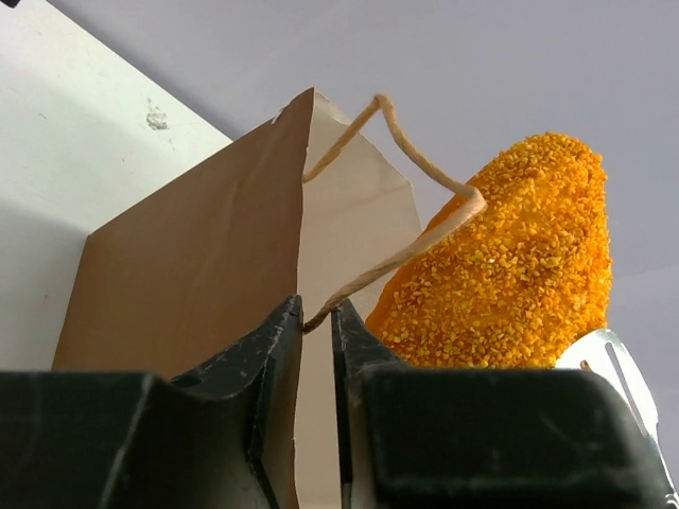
depth reading for the spot at pixel <133, 56> - 19 inches
the spot at pixel <625, 128> vs the spot at pixel <388, 53> depth delta - 3 inches
deeper object, the spot at pixel <639, 118> vs the spot at pixel <515, 338> - the spot at pixel <639, 118>
sensor-to-spot at pixel <50, 235> distance - 14 inches
camera range to the spot at pixel <191, 241> - 10 inches
Euclidean distance the spot at pixel <388, 53> to the spot at pixel <625, 128> - 13 inches
point-to-point distance the spot at pixel <133, 56>–the spot at pixel <639, 118> - 25 inches
